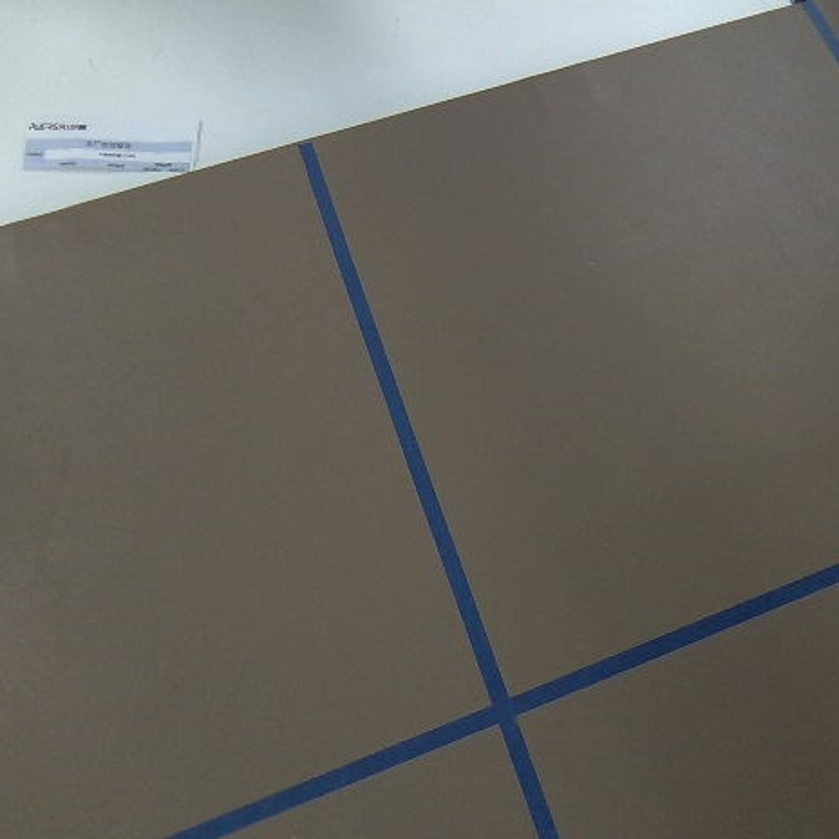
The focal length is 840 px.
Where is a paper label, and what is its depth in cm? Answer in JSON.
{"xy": [58, 143], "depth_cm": 69.3}
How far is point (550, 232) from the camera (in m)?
0.573
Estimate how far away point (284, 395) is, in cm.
52.5
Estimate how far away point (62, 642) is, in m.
0.470
